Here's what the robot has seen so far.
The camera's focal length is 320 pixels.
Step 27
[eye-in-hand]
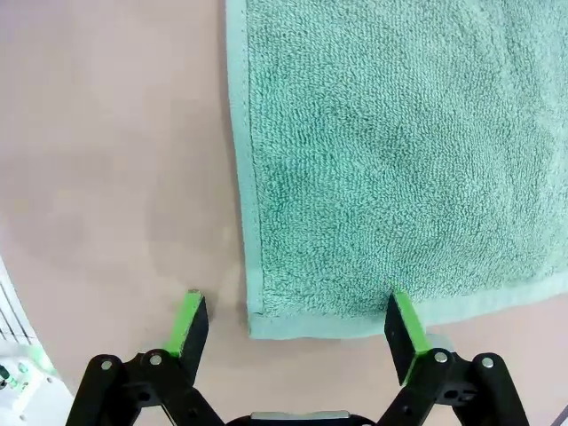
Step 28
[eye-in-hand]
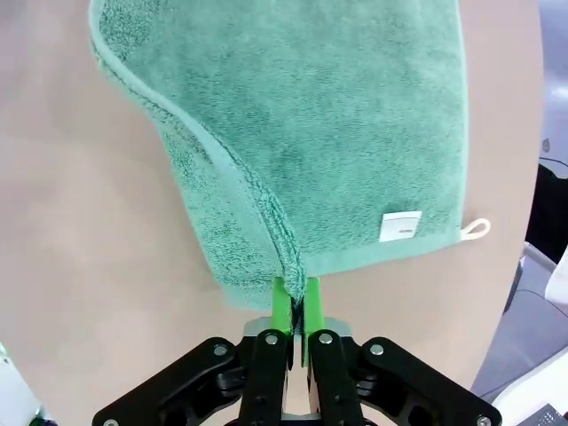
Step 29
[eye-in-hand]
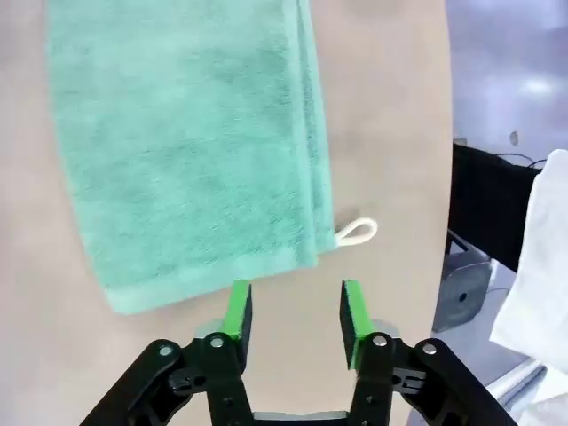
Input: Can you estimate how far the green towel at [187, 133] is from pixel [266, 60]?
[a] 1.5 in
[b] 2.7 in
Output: b
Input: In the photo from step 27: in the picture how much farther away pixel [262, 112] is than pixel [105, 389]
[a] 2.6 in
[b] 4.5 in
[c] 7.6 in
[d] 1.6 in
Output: d
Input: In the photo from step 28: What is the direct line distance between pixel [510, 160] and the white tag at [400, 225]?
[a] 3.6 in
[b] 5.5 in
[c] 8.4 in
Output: b
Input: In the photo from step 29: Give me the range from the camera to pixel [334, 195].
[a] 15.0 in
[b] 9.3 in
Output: b
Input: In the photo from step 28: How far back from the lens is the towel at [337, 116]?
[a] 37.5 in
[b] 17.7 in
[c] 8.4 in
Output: c
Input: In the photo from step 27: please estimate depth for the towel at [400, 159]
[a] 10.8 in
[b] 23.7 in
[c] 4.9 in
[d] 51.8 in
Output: c
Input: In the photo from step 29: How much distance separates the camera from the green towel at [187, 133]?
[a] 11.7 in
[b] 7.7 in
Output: b
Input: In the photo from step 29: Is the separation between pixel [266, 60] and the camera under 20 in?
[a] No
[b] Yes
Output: b
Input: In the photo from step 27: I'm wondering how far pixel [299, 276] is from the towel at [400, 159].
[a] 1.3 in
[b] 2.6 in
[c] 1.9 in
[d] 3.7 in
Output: b
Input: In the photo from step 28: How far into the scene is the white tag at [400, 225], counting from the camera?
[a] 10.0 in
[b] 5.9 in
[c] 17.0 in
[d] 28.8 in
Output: a
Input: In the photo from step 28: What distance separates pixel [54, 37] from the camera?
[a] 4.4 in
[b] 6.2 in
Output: b
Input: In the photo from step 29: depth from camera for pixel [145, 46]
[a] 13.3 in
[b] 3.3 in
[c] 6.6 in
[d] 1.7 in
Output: c
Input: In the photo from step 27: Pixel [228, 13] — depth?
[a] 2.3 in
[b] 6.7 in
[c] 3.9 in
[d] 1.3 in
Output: c
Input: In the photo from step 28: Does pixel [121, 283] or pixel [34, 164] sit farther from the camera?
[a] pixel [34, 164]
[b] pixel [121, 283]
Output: b
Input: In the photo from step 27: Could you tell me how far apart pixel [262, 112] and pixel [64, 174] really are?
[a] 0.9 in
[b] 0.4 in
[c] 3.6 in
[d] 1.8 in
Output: c
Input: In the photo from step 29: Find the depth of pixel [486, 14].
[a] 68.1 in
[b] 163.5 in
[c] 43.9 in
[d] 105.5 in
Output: c
